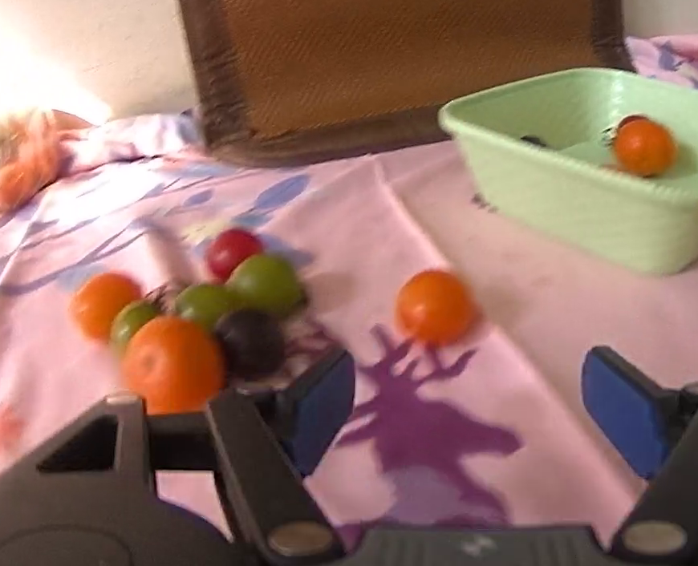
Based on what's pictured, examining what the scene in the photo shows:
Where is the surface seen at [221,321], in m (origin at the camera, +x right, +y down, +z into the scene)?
(-0.049, 0.015, 0.226)

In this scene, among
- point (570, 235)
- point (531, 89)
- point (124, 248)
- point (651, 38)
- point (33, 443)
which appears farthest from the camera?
point (651, 38)

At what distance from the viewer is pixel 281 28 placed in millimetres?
442

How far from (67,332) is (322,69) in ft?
0.99

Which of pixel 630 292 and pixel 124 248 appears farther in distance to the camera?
pixel 124 248

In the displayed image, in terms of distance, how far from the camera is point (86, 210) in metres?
0.38

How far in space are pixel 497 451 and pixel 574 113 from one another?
0.28 meters

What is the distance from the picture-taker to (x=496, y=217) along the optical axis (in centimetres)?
31.8

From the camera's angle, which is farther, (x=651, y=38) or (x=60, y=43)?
(x=651, y=38)

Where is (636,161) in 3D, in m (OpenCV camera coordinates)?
(0.169, -0.071, 0.320)

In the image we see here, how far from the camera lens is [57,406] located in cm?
22.4

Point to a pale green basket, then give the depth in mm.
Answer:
[632, 222], 240 mm

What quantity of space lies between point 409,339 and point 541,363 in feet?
0.18

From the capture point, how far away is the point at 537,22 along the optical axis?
468mm

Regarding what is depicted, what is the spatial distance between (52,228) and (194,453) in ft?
1.04

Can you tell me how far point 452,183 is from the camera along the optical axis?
1.169 feet

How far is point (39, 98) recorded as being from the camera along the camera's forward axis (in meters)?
0.45

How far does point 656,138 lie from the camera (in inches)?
12.30
